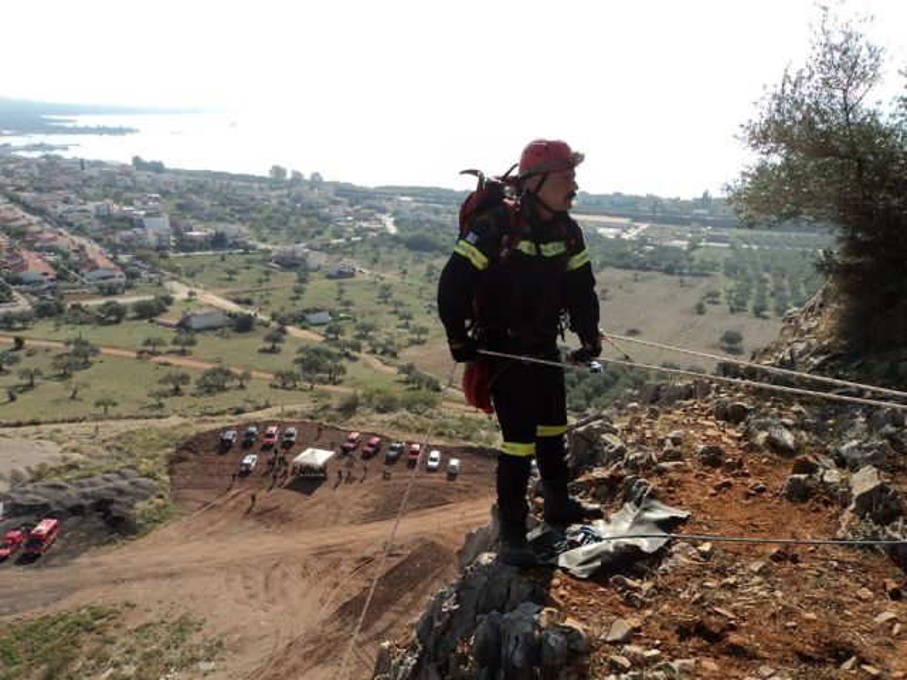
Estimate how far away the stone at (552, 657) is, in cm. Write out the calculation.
Endpoints: (554, 628), (554, 679)
Real span ≈ 30.7 cm
Span in pixels = 679 - 628 = 51 px
Focal length ≈ 650 px
Distance = focal length * real span / span in pixels = 650 * 30.7 / 51 = 391.3 cm
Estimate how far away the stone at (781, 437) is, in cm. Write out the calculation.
Endpoints: (766, 439), (795, 439)
Real span ≈ 28.4 cm
Span in pixels = 795 - 766 = 29 px
Distance = focal length * real span / span in pixels = 650 * 28.4 / 29 = 636.6 cm
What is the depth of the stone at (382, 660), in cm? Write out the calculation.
Endpoints: (382, 642), (375, 679)
Real span ≈ 38.2 cm
Span in pixels = sqrt((382 - 375)^2 + (679 - 642)^2) = 38 px
Distance = focal length * real span / span in pixels = 650 * 38.2 / 38 = 653.4 cm
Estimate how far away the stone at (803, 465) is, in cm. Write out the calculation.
Endpoints: (792, 466), (819, 466)
Real span ≈ 24.5 cm
Span in pixels = 819 - 792 = 27 px
Distance = focal length * real span / span in pixels = 650 * 24.5 / 27 = 589.8 cm
